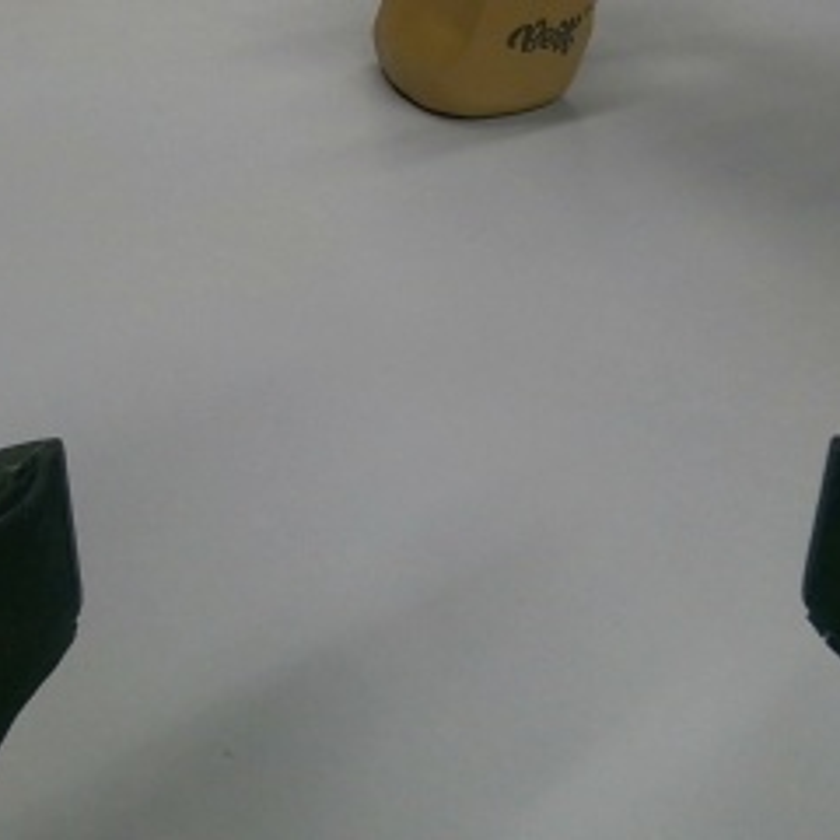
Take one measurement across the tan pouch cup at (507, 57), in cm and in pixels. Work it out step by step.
Real size ≈ 7.7 cm
Edge pixels: (379, 57), (579, 57)
Size in the image = 579 - 379 = 200 px
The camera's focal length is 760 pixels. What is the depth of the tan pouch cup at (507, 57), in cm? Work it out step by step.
Depth = focal length × real size / size in the image = 760 × 7.7 / 200 = 29.3 cm
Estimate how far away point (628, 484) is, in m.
0.184
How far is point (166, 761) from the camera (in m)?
0.130
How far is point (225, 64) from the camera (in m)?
0.305
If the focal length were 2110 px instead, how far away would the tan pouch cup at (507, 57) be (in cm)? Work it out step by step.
Depth = focal length × real size / size in the image = 2110 × 7.7 / 200 = 81.2 cm
